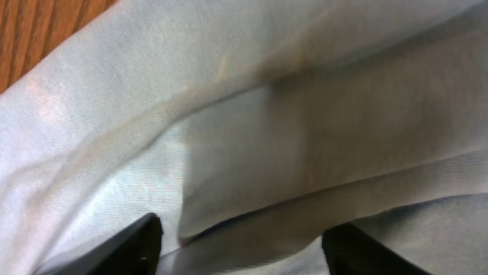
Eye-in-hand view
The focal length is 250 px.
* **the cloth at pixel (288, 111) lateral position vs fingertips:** right: 0.017 metres
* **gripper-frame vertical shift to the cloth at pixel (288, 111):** up: 0.042 metres
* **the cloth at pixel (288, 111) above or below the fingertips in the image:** above
